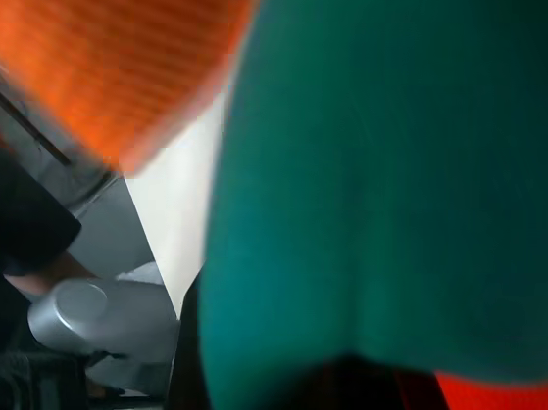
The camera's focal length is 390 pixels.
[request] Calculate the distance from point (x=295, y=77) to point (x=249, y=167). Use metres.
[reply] Around 0.017 meters
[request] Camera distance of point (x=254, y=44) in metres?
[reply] Around 0.067 meters
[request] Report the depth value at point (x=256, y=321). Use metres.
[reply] Around 0.064 meters
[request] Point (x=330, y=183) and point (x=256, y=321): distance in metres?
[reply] Around 0.026 meters
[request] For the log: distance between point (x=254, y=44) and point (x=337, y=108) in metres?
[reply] Around 0.018 meters
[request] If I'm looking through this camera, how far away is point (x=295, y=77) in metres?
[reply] Around 0.066 meters
